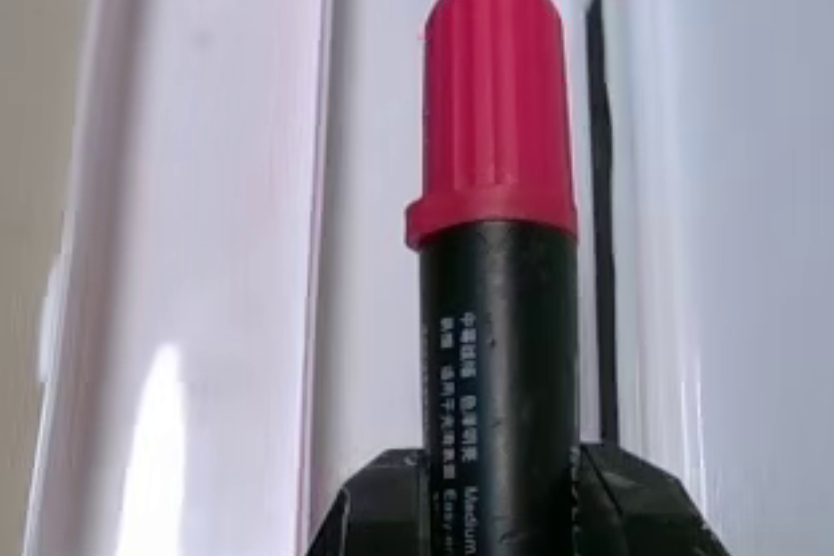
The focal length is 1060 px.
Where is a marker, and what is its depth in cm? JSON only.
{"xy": [495, 209], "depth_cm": 11.3}
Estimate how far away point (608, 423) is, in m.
0.171
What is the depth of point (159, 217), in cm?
17.5
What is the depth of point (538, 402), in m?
0.112
